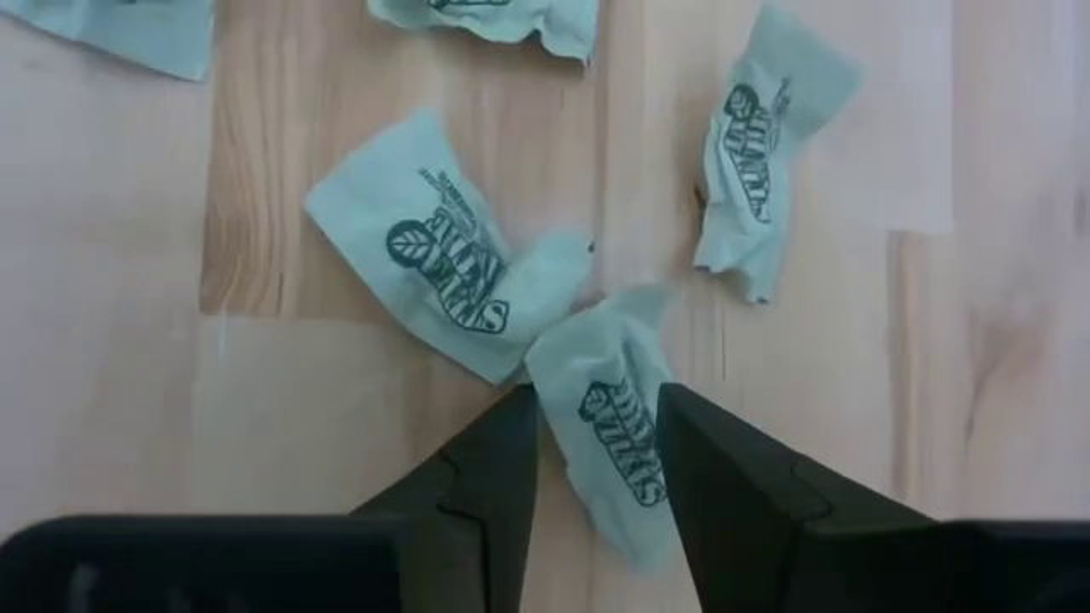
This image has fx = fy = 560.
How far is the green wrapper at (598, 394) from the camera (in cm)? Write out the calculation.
Physical size ≈ 4.9 cm
Edge pixels: (595, 304), (605, 537)
Size in the image = √((605 − 595)² + (537 − 304)²) = 233 px
Depth = focal length × physical size / size in the image = 560 × 4.9 / 233 = 11.8 cm
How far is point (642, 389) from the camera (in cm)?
11.7
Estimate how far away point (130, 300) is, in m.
0.102
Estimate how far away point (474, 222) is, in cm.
11.2
